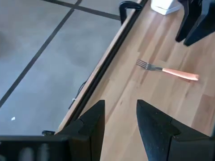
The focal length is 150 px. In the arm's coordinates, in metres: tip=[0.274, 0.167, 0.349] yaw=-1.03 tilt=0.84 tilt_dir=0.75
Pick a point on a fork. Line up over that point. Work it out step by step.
Fork: pixel (166, 70)
Where the gripper would land: (141, 142)
Gap right in the image ≈ 0.106 m
Gap up in the image ≈ 0.223 m
Image right, in the arm's axes = (cos(yaw), sin(yaw)) = (cos(-1.03), sin(-1.03)) = (0.515, -0.857)
Image up, in the arm's axes = (-sin(yaw), cos(yaw)) = (0.857, 0.515)
Move = gap right × image right + gap up × image up = 0.106 × (0.515, -0.857) + 0.223 × (0.857, 0.515) = (0.246, 0.024) m
New position = tip + move = (0.274, 0.167) + (0.246, 0.024) = (0.520, 0.191) m
Length of the move = √(0.246² + 0.024²) = 0.247 m
Already lined up (within 0.02 m)? 0.247 ≥ 0.02, so no
